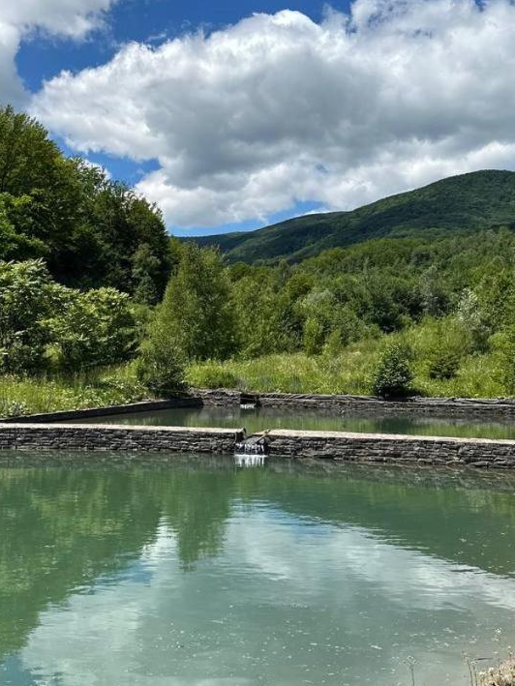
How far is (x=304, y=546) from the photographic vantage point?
26.2 feet

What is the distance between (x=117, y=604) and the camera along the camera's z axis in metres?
6.11

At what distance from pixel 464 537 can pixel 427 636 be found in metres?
3.15

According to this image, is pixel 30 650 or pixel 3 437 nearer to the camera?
pixel 30 650

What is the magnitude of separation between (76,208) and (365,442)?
28577 millimetres

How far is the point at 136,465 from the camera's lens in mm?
12939

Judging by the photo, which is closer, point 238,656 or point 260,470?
point 238,656

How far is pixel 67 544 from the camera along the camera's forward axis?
7896mm

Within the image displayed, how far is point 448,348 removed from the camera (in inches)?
997

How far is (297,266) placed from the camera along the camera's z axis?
254ft

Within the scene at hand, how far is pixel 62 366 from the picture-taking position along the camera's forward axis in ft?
68.0

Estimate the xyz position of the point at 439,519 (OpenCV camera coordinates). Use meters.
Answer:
(2.15, 2.07, 9.47)

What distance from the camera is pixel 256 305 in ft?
102

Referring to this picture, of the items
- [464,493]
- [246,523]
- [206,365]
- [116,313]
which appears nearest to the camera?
[246,523]

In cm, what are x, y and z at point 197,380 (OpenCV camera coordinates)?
(-198, 119, 2468)

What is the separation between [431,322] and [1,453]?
2192cm

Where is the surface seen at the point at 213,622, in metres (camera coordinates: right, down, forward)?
(-0.34, 2.03, 5.78)

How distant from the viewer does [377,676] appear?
16.2 feet

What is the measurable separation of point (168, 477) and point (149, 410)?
862cm

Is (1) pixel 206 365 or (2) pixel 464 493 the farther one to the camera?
(1) pixel 206 365

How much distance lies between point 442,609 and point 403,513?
3540 mm

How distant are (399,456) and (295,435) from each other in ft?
5.98

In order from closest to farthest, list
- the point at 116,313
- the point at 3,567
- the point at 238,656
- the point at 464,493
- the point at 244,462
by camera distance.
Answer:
the point at 238,656, the point at 3,567, the point at 464,493, the point at 244,462, the point at 116,313
